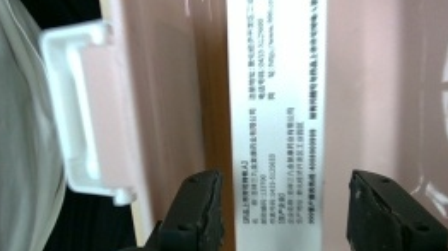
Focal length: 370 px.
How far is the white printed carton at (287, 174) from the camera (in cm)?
11.2
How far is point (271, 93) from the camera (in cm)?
10.7
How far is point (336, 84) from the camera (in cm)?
19.9
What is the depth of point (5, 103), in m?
0.246
